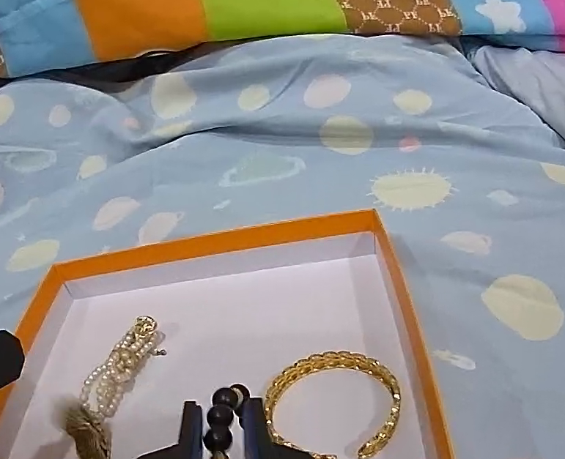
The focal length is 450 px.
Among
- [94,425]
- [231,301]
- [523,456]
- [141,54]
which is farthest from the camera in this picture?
[141,54]

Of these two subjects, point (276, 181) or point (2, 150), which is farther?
point (2, 150)

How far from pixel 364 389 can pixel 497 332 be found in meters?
0.076

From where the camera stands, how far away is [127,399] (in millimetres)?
206

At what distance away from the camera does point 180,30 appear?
0.459 metres

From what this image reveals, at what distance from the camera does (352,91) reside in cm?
42.3

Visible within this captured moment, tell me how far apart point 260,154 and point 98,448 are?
0.942 feet

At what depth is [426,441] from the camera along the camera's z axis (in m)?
0.158

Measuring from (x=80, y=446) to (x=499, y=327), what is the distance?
0.695 feet

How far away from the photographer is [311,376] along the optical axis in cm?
20.2

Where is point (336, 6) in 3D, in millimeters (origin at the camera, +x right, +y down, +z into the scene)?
(67, -255, 473)

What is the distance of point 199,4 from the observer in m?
0.450

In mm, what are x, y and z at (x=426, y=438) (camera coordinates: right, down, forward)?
(58, 78, 158)

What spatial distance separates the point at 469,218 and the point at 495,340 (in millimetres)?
107

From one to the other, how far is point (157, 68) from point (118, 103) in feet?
0.313

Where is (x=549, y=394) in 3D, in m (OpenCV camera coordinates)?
(0.124, 0.068, 0.171)

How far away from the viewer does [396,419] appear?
174 millimetres

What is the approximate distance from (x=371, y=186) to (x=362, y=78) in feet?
0.468

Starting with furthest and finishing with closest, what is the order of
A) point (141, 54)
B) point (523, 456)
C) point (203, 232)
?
point (141, 54) > point (203, 232) > point (523, 456)

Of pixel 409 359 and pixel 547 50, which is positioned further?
pixel 547 50

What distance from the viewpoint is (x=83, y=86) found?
503mm

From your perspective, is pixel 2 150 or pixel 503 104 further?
pixel 2 150

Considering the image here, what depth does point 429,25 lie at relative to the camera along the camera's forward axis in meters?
0.481
